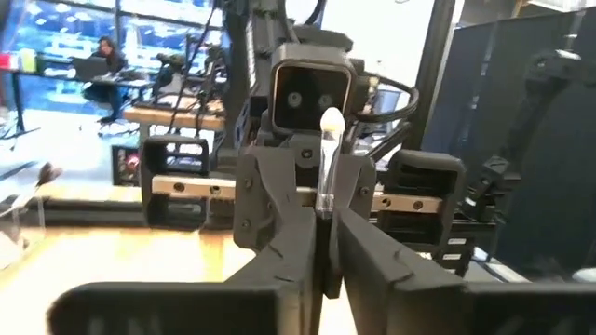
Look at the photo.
How far do you reckon the surface at (560, 28) is from the surface at (240, 180)?
The distance is about 2.50 m.
What is the depth value of the surface at (469, 48)?
I'd say 2.51 m.
Compared to the surface at (474, 184), how much farther from the lens is the surface at (560, 28)?
That's about 1.11 m.
What's the length of the vector from the surface at (191, 278) to the surface at (562, 35)?
That's roughly 2.44 m.
